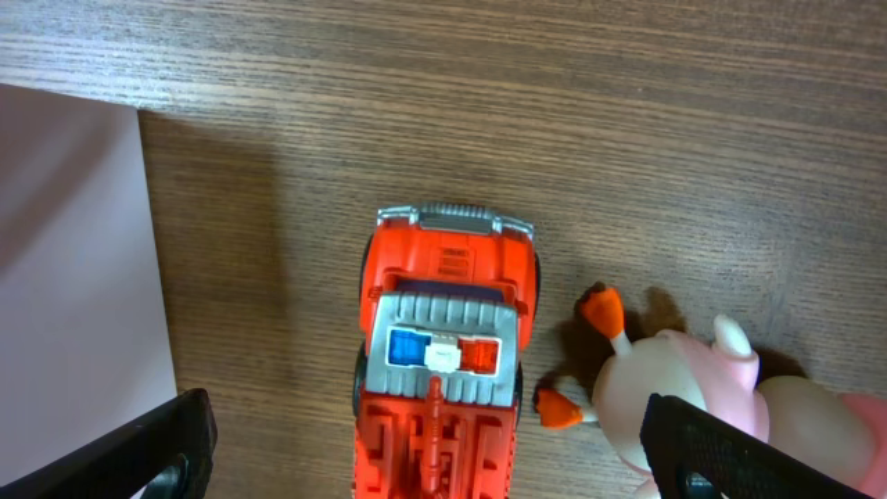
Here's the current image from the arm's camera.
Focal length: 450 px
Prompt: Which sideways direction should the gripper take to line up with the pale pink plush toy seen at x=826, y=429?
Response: Right.

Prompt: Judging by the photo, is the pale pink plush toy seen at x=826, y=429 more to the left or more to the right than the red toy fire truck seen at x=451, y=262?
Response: Right.

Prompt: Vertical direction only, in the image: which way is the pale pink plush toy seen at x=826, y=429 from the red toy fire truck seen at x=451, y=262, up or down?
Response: Down.

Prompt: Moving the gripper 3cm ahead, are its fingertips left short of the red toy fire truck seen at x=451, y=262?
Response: Yes.

